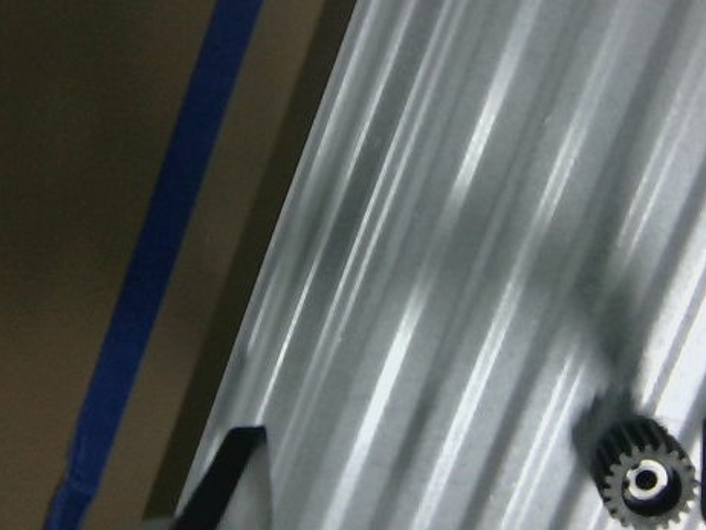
**Question:** What planar nudge makes the fingers point straight at the ribbed metal tray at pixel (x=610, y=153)?
**Answer:** 2.9 cm to the right, then 6.4 cm up

**Question:** For alignment with the bearing gear at pixel (x=644, y=472), how should the TCP move across and up or down in its own frame?
**Answer:** 3.7 cm to the right, then 0.7 cm down

**Question:** How far does the arm still need to advance before the fingertips are even with the ribbed metal tray?
**Answer:** Roughly 0.7 cm

**Question:** what depth is the bearing gear at pixel (x=644, y=472) at
**Answer:** Roughly 16.0 cm

